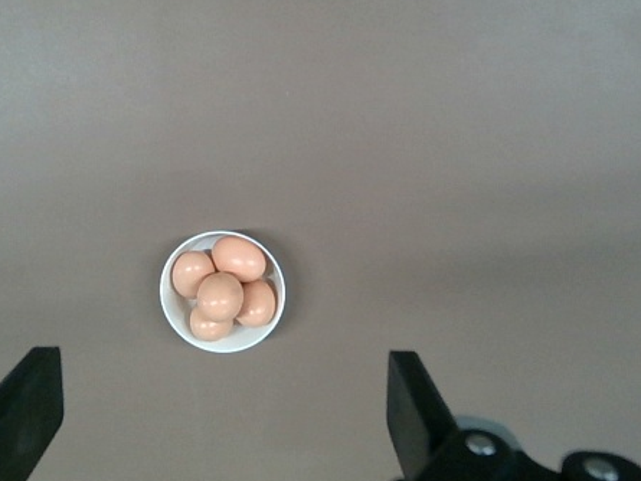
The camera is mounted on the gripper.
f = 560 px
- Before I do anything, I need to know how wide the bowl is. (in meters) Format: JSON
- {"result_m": 0.121}
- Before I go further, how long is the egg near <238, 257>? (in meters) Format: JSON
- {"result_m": 0.054}
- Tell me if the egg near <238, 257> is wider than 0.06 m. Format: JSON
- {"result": false}
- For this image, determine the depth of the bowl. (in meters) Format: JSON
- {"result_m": 0.549}
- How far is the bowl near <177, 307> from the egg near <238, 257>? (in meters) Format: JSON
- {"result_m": 0.084}
